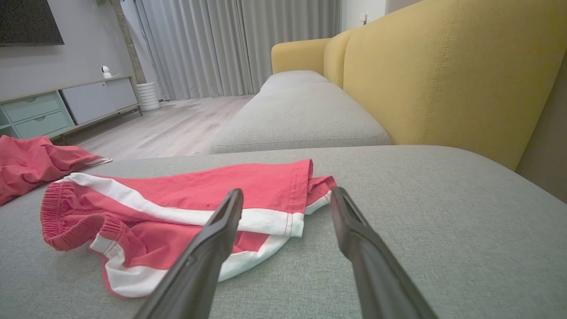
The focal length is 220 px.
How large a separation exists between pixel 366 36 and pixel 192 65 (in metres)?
3.374

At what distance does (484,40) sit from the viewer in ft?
1.430

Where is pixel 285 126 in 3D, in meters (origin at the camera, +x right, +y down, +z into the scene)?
(0.003, -0.155, 0.669)

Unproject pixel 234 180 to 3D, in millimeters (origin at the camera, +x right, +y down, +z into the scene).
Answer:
(-62, 4, 276)

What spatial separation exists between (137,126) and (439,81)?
2.780 metres

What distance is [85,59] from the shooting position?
2406mm

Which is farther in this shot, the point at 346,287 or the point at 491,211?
the point at 491,211

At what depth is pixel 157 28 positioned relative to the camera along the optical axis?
3.286m

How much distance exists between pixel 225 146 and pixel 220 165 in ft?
0.874

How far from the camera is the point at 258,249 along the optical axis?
0.213m

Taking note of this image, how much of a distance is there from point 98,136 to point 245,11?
258.6 cm

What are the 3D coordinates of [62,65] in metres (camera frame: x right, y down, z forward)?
(-2.310, -1.168, 2.153)

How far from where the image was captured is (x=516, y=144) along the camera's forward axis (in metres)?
0.533

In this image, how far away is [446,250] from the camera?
0.673 feet

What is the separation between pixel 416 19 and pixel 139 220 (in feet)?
2.512

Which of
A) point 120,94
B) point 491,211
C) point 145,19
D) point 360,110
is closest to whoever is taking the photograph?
point 491,211

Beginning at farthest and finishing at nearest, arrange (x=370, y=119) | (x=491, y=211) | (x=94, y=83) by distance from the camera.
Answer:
(x=94, y=83)
(x=370, y=119)
(x=491, y=211)

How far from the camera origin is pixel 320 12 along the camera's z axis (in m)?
3.090

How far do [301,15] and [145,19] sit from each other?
2.375 metres

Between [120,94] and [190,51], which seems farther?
[190,51]

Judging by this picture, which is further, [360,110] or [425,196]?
[360,110]

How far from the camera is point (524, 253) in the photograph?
0.194m

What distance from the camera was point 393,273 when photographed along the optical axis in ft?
0.208
